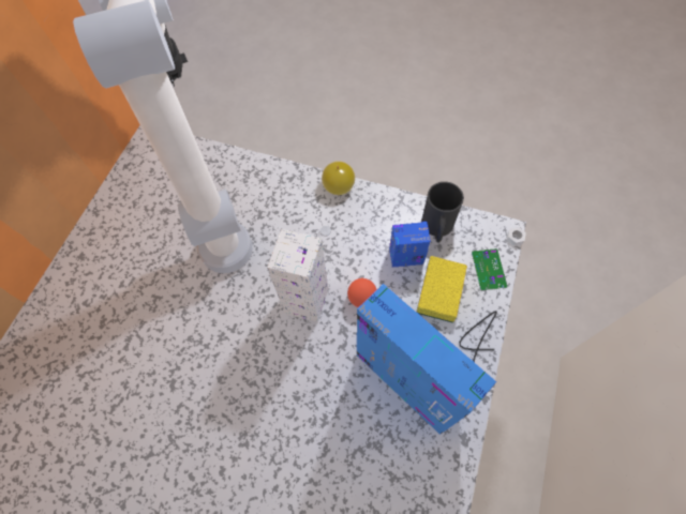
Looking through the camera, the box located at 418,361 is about 25.2in away.
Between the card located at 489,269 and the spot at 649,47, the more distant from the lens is the spot at 649,47.
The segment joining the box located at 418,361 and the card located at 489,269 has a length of 15.5in.
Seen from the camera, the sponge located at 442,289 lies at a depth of 36.1in.
